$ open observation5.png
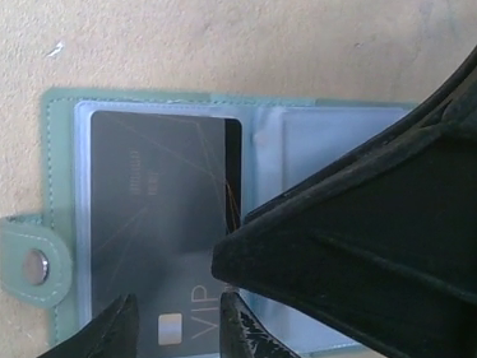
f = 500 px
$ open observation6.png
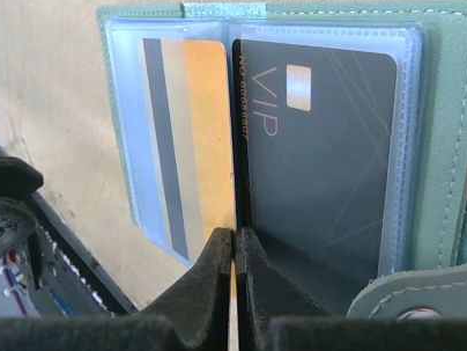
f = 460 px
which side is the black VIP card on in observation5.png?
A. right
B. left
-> B
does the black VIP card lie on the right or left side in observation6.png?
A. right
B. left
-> A
